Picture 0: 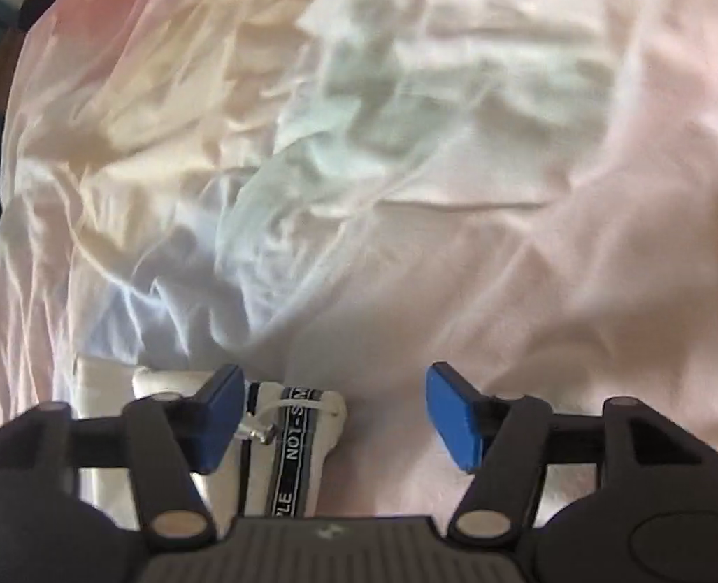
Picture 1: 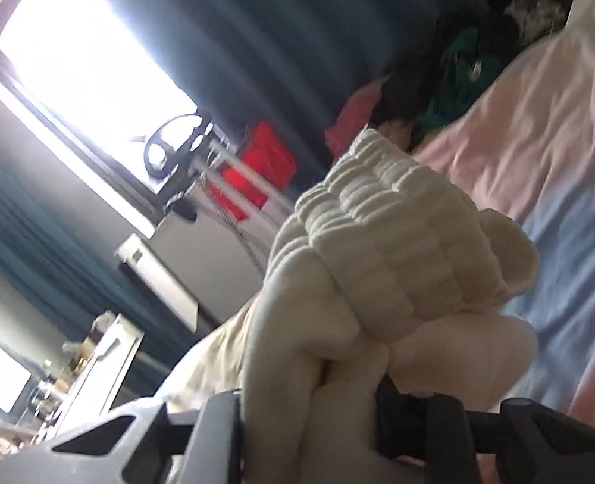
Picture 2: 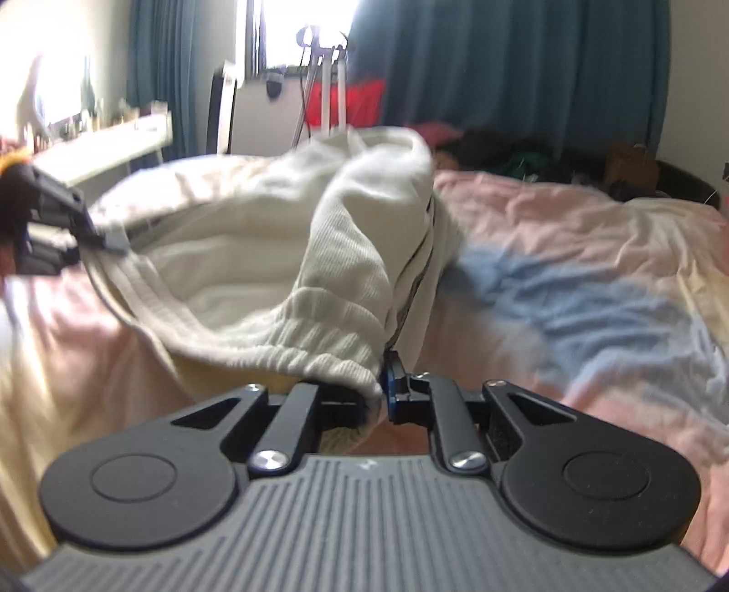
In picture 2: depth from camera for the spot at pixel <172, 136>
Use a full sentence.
The camera's distance to the spot at pixel <172, 136> comes out to 172.3 cm.
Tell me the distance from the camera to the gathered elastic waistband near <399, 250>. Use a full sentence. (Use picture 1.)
Along the camera's viewing axis, the gathered elastic waistband near <399, 250> is 9.2 cm out.
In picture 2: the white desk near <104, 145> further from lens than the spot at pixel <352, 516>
yes
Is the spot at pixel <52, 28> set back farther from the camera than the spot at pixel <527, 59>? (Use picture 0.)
yes
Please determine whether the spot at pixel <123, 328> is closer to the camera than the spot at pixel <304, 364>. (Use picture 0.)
no
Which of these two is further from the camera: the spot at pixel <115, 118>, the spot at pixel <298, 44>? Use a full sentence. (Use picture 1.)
Of the spot at pixel <115, 118> and the spot at pixel <298, 44>, the more distant from the viewpoint is the spot at pixel <115, 118>.
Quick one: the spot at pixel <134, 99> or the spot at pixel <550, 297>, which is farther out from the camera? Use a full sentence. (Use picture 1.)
As for the spot at pixel <550, 297> and the spot at pixel <134, 99>, the farther away is the spot at pixel <134, 99>.
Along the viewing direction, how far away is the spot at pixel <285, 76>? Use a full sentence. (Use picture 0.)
The range from the camera to the spot at pixel <285, 76> is 28.7 cm.
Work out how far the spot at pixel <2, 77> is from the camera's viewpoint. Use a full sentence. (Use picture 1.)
Relative to the camera, the spot at pixel <2, 77> sits at a depth of 200.6 cm.
